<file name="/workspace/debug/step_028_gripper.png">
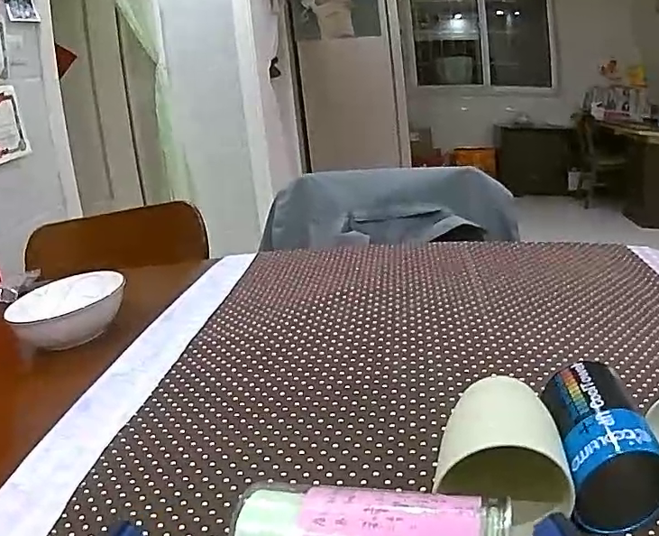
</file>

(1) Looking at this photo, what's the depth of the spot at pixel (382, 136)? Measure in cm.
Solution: 387.3
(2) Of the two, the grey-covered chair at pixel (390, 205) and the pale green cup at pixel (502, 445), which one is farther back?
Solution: grey-covered chair
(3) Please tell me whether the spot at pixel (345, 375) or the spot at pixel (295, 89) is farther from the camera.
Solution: spot at pixel (295, 89)
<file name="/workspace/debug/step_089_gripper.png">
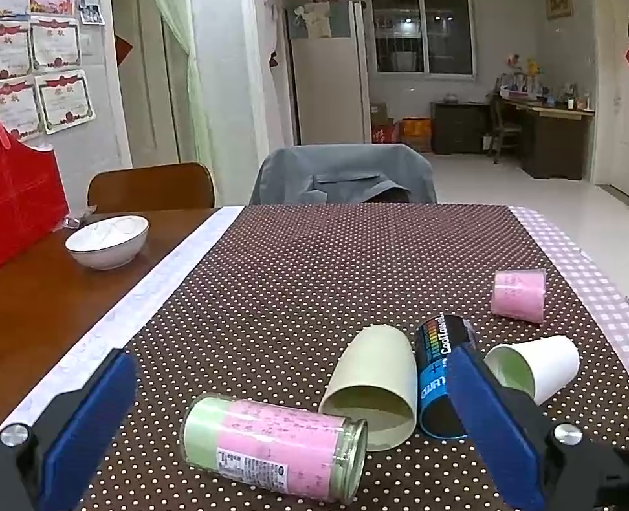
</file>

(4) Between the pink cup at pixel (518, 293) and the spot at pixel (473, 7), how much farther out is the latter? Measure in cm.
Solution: 359.4
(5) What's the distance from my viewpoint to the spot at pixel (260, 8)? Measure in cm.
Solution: 225.1
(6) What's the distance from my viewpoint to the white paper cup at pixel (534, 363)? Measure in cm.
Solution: 29.3
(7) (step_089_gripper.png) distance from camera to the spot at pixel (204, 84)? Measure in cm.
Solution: 225.7
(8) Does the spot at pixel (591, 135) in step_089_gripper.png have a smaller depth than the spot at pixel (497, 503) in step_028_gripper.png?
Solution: no
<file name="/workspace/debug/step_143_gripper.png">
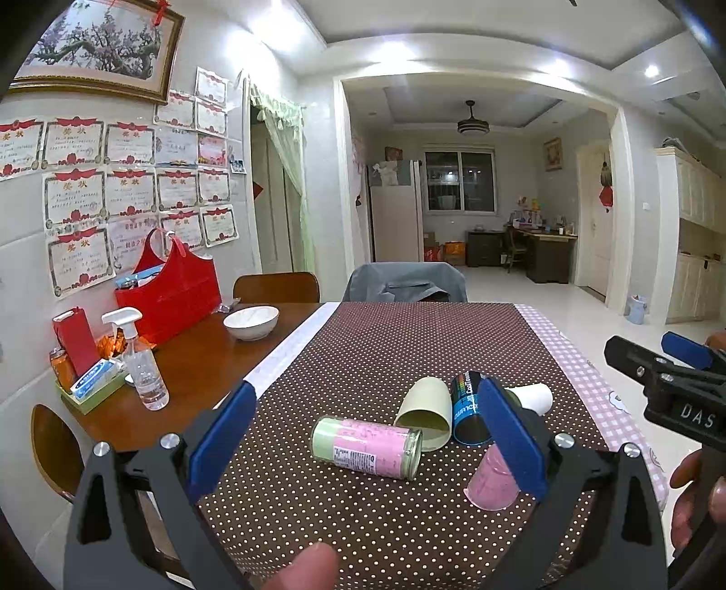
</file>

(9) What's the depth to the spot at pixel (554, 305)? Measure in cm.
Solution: 263.6
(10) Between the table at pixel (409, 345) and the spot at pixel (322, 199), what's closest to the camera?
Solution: table at pixel (409, 345)
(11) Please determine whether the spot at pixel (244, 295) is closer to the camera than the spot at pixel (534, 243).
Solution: yes
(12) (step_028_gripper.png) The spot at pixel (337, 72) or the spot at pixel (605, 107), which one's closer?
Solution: spot at pixel (337, 72)
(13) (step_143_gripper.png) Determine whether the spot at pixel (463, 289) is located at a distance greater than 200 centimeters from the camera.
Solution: no
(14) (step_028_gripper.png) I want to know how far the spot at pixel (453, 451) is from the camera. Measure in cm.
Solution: 28.1
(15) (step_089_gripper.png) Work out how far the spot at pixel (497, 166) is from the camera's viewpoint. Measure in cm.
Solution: 387.9
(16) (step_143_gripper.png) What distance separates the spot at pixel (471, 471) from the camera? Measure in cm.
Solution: 30.0
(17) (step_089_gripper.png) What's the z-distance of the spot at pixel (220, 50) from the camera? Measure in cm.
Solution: 217.8
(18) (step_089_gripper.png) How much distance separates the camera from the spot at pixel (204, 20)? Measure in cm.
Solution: 209.7
